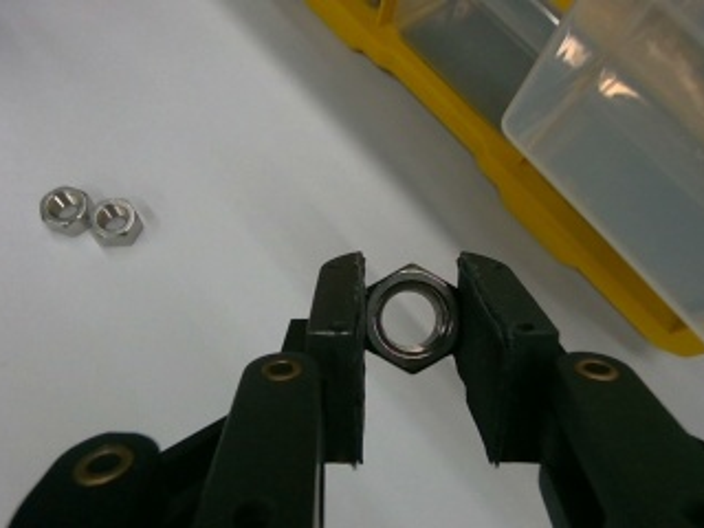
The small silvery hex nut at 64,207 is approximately 0.9 in in width.
